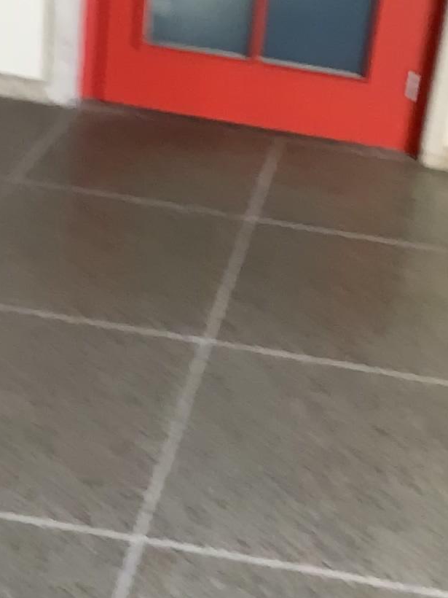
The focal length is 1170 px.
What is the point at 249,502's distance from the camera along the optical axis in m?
2.25

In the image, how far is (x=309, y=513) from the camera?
2233 mm

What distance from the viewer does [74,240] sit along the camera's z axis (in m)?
3.09

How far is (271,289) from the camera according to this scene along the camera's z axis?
298 centimetres

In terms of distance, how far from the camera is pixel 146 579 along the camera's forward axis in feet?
6.72

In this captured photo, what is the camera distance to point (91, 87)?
153 inches

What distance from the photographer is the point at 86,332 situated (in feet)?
8.87

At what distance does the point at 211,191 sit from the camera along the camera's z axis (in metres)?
3.44

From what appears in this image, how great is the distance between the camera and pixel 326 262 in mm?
3140
